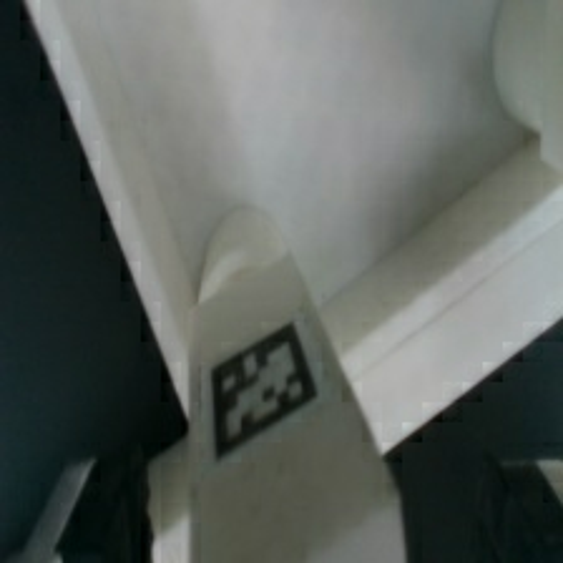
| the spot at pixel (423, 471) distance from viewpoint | 18.2 cm |
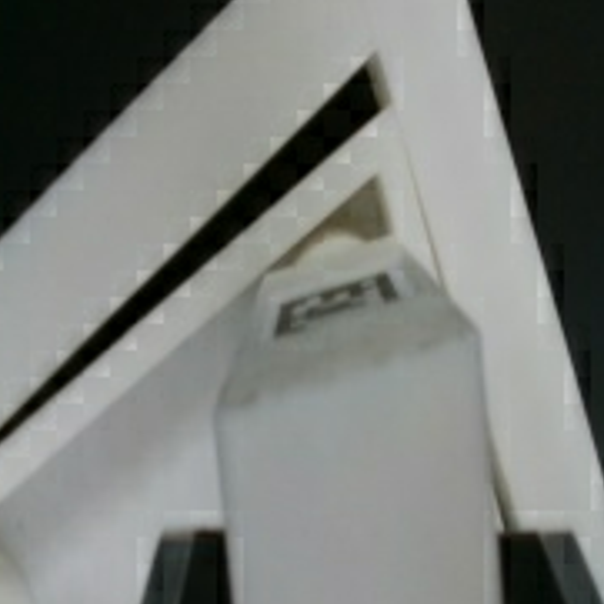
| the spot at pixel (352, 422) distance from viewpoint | 7.1 cm |
